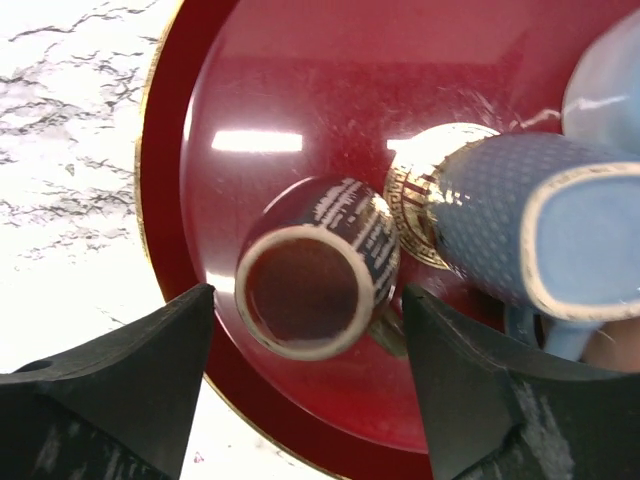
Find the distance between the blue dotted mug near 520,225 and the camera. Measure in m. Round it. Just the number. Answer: 0.10
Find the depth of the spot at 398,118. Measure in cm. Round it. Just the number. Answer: 19
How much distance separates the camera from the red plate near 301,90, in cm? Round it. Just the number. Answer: 19
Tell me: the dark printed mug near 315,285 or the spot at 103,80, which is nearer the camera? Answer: dark printed mug near 315,285
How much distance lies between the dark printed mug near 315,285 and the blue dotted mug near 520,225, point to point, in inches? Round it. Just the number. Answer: 2
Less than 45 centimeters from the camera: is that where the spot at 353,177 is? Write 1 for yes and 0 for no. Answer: 1
